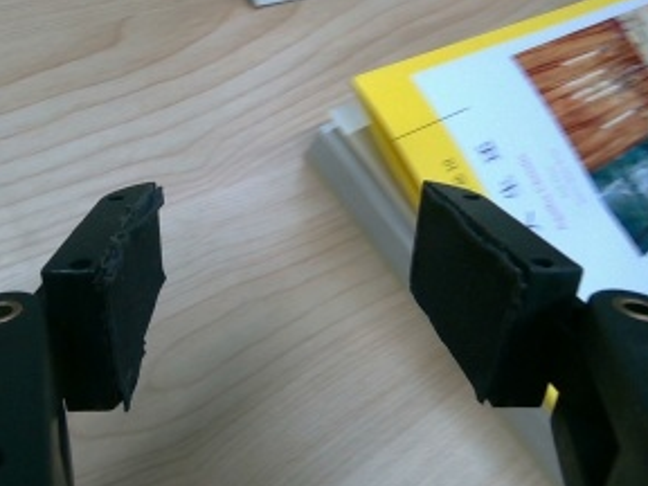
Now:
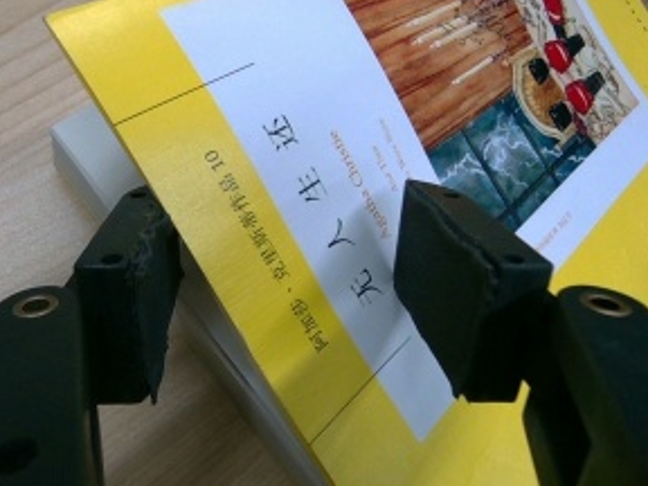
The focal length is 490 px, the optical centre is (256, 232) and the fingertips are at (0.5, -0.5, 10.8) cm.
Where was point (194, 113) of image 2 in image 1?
[436, 136]
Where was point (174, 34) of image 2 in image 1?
[422, 88]
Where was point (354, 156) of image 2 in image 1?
[537, 171]
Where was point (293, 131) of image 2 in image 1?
[496, 151]
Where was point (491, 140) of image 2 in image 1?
[637, 170]
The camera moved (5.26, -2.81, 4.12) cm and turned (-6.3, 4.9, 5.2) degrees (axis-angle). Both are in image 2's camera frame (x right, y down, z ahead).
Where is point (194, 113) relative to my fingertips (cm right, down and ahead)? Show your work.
In image 1: (436, 136)
Lens distortion: small
Without the rotation = (436, 136) rotated by (6.3, -4.9, -5.2) degrees = (383, 68)
Parallax in x = 383 - 194 = 189 px
Pixels from centre = 383 - 256 = 127 px
Depth = (focal length * move right - pixels from centre * move ahead) / parallax = (490 * 5.26 - 127 * 4.12) / 189 = (2577.4 - 523.24) / 189 = 2054.16 / 189 = 10.9 cm
Right of the camera = (x - centre x) * depth / focal length = (194 - 256) * 10.9 / 490 = -1.4 cm
Down from the camera = (y - centre y) * depth / focal length = (113 - 232) * 10.9 / 490 = -2.6 cm
From the fingertips = (right, down, depth) - fingertips = (-1.4, -2.6, 10.9) - (0.5, -0.5, 10.8) = (-1.9, -2.1, 0.1) cm
Between the fingers? no
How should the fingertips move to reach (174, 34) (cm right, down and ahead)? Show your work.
In image 1: (422, 88)
Lens distortion: small
Without the rotation = (422, 88) rotated by (6.3, -4.9, -5.2) degrees = (366, 19)
Parallax in x = 366 - 174 = 192 px
Pixels from centre = 366 - 256 = 110 px
Depth = (focal length * move right - pixels from centre * move ahead) / parallax = (490 * 5.26 - 110 * 4.12) / 192 = (2577.4 - 453.2) / 192 = 2124.2 / 192 = 11.1 cm
Right of the camera = (x - centre x) * depth / focal length = (174 - 256) * 11.1 / 490 = -1.9 cm
Down from the camera = (y - centre y) * depth / focal length = (34 - 232) * 11.1 / 490 = -4.5 cm
From the fingertips = (right, down, depth) - fingertips = (-1.9, -4.5, 11.1) - (0.5, -0.5, 10.8) = (-2.4, -4.0, 0.3) cm
Between the fingers? no
